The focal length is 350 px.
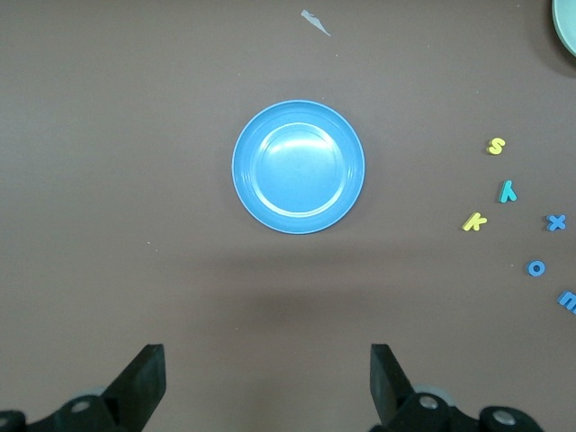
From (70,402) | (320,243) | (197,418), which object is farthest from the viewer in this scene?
(197,418)

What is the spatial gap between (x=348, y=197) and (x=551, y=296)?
0.36m

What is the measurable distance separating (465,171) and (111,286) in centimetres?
59.7

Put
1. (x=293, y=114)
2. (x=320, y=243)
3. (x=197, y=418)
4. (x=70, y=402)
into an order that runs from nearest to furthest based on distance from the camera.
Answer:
1. (x=70, y=402)
2. (x=293, y=114)
3. (x=320, y=243)
4. (x=197, y=418)

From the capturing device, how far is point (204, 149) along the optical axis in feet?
1.78

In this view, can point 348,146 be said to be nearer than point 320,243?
Yes

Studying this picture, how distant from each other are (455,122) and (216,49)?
37.8cm

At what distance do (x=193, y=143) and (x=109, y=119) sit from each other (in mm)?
138

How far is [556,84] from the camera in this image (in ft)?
1.69

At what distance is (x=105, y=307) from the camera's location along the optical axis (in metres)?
0.58

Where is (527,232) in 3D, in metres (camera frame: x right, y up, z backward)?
(0.371, -0.020, -0.541)

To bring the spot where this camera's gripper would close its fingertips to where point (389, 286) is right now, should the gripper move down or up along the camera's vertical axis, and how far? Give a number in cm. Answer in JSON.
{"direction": "down", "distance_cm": 4.5}

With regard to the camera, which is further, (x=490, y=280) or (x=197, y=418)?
(x=197, y=418)

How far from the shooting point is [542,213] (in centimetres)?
53.6

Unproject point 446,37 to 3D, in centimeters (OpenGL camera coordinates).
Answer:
(23.0, 27.0, -51.0)

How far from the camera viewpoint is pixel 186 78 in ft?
1.74

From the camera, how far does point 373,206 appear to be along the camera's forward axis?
1.784ft

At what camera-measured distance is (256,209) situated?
0.54 m

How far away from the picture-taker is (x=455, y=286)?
55.4 centimetres

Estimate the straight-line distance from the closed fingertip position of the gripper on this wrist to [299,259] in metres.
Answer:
0.39

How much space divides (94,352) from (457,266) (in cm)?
61.9

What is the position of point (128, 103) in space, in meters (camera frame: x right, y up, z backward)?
(-0.252, 0.180, -0.537)

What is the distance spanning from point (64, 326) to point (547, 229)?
0.80 meters

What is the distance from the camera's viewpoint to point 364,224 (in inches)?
21.56

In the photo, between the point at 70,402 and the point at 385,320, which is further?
the point at 385,320

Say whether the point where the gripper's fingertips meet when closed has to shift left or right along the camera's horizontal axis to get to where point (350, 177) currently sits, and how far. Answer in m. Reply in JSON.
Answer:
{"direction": "right", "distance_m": 0.100}

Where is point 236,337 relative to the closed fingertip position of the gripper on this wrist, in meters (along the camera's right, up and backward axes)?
(-0.080, -0.133, -0.412)
